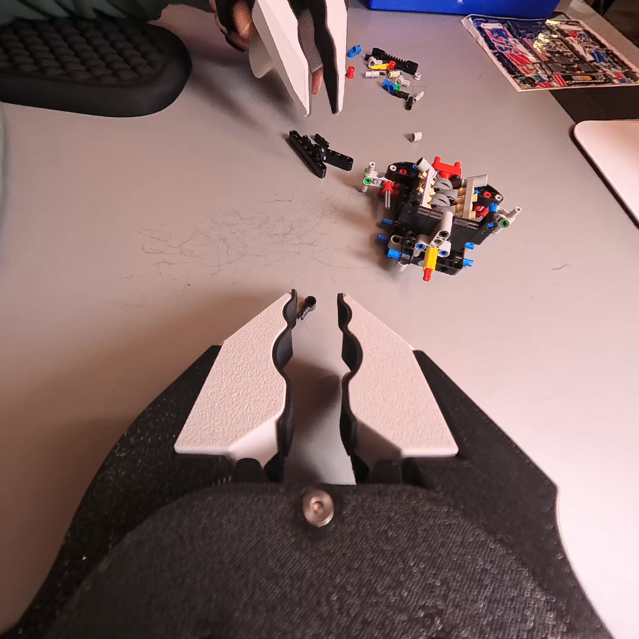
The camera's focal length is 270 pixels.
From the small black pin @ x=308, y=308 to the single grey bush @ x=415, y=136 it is 205mm.
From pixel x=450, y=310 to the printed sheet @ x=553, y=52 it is 438mm.
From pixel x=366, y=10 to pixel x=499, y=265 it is 407mm.
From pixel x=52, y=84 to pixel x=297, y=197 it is 224mm.
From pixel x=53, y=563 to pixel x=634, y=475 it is 294mm.
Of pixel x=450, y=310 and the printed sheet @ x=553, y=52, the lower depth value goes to pixel x=450, y=310.
